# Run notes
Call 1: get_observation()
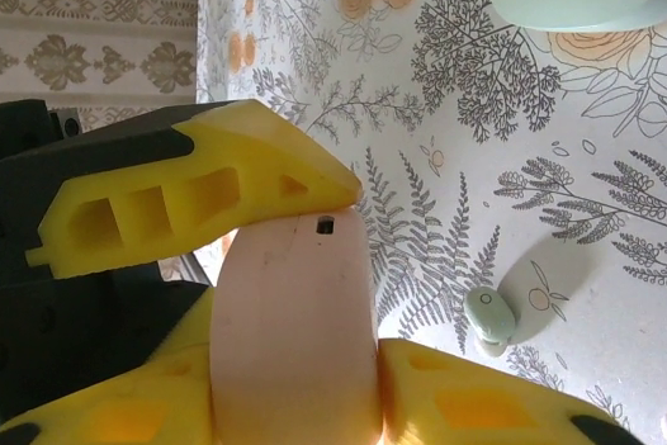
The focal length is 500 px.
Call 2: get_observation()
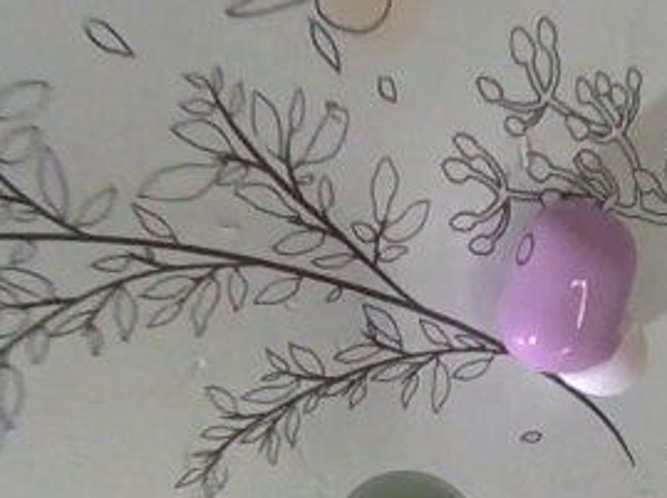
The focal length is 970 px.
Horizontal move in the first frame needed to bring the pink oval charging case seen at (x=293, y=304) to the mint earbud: right.
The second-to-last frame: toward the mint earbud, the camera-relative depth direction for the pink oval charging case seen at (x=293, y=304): farther
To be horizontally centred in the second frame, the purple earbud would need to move left.
